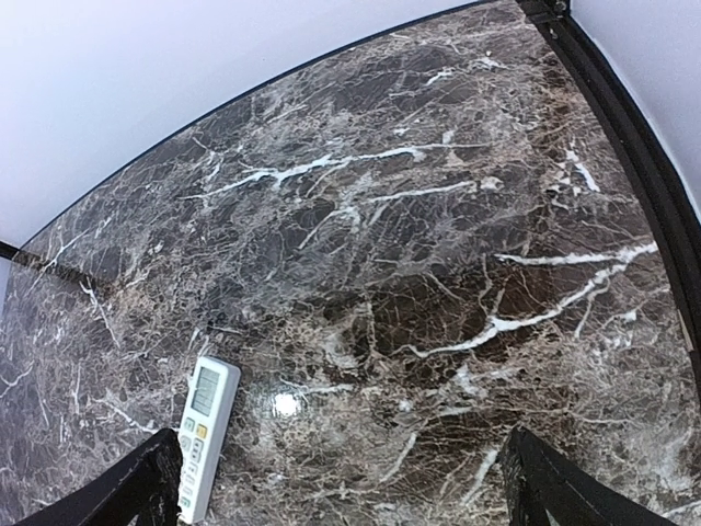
Question: The white remote control near x=215, y=378 - right of the hand or not? Answer in JSON.
Answer: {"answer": false}

Question: Estimate how far from the lens the white remote control near x=215, y=378 is. In cm, please. Answer in JSON.
Answer: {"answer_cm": 28}

